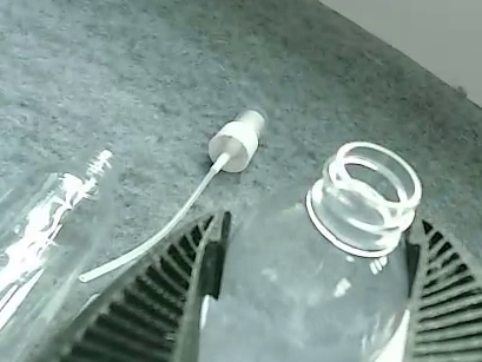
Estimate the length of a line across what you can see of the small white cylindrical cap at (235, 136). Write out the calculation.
True span ~ 2.1 cm
Endpoints: (225, 126), (252, 153)
Span in pixels = sqrt((252 - 225)**2 + (153 - 126)**2) = 38 px
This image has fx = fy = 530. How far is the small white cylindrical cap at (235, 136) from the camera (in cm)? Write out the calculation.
Depth = focal length * true span / span in pixels = 530 * 2.1 / 38 = 29.3 cm
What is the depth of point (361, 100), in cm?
39.0
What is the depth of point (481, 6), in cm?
42.7
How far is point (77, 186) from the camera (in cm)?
23.9
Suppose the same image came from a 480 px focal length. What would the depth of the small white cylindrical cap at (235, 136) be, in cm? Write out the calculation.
Depth = focal length * true span / span in pixels = 480 * 2.1 / 38 = 26.5 cm
